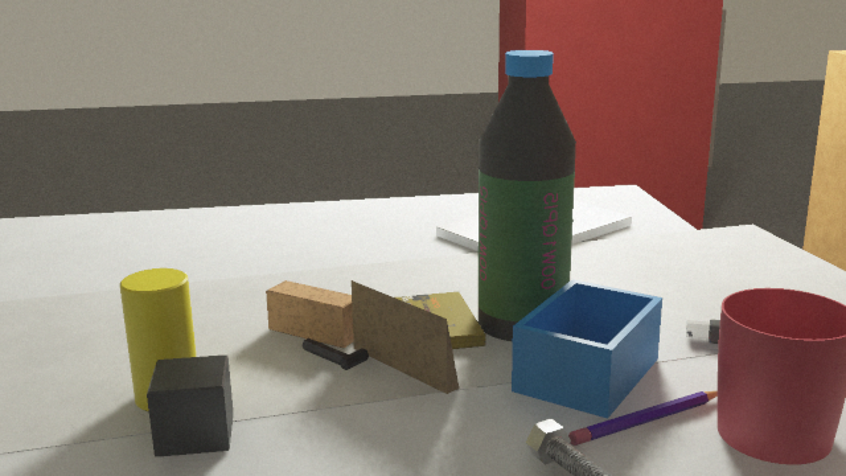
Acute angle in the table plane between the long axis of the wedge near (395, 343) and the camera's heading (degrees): 43 degrees
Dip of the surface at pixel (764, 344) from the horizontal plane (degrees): 89 degrees
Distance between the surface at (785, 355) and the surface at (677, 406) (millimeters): 86 millimeters
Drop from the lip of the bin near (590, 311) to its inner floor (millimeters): 38 millimeters
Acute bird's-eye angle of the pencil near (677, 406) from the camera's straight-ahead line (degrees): 63 degrees
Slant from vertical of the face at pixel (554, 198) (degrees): 0 degrees
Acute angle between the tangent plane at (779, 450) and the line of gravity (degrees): 5 degrees
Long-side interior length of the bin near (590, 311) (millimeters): 77 millimeters
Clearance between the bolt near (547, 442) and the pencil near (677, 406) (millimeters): 7 millimeters
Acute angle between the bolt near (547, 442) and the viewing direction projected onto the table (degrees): 29 degrees
